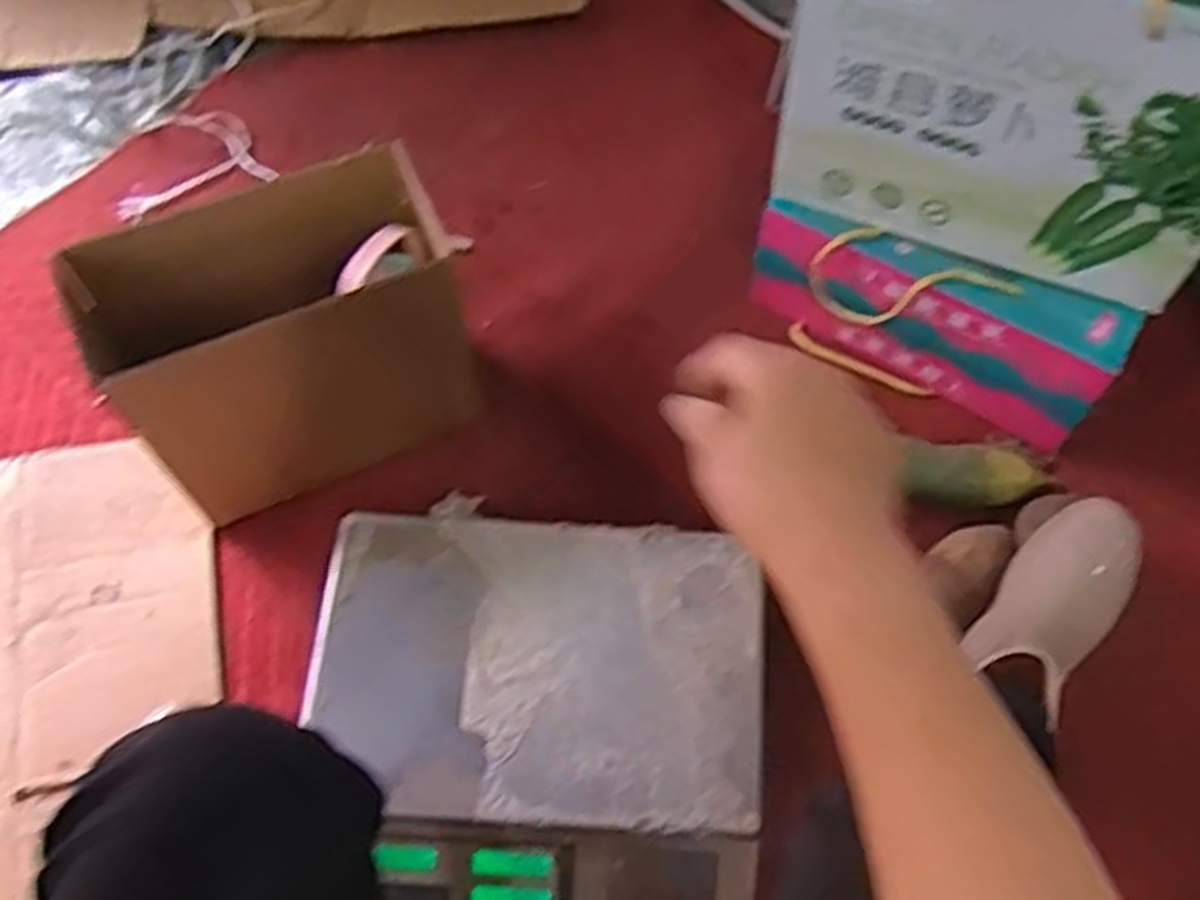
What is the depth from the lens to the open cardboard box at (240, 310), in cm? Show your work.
Opposite edges: (97, 393), (455, 275)
True size across the line of sight ≈ 30.8 cm
Size in pixels = √((455 - 97)² + (393 - 275)²) = 377 px
Focal length ≈ 1010 px
Distance = focal length · true size / size in pixels = 1010 · 30.8 / 377 = 82.5 cm
